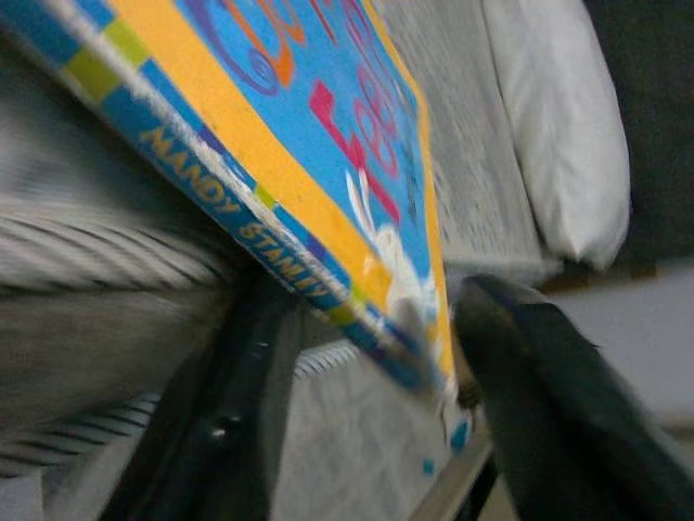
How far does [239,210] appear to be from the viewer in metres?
0.070

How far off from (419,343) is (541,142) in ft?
2.356

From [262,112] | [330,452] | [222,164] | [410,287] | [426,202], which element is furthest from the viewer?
[330,452]

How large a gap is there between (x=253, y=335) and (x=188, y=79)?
42mm

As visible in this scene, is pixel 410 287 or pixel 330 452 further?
pixel 330 452

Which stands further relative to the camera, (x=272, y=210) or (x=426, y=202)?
(x=426, y=202)

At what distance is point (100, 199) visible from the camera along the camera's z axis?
2.84 inches

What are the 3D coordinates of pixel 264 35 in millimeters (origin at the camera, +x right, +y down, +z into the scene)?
(-20, -54, 105)

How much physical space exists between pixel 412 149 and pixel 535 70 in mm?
691

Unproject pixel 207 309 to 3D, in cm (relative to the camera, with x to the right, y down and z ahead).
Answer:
(-2.7, 1.0, 8.5)

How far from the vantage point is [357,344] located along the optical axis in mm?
92

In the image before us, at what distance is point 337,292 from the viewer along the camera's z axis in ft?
0.267

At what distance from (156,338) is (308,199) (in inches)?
1.54

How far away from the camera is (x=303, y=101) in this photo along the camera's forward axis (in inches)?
4.30

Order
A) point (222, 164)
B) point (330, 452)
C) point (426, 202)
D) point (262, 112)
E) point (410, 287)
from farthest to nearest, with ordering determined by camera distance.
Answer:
point (330, 452)
point (426, 202)
point (410, 287)
point (262, 112)
point (222, 164)

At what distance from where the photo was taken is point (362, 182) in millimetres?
122

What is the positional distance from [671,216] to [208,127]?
1.032 metres

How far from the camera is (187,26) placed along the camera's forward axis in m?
0.076

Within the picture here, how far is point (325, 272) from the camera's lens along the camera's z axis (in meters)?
0.079

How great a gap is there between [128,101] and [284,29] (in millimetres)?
70

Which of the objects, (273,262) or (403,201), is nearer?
(273,262)

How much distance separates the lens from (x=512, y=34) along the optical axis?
70.9cm

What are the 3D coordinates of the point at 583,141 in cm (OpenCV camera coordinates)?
(39.7, -19.8, 73.1)
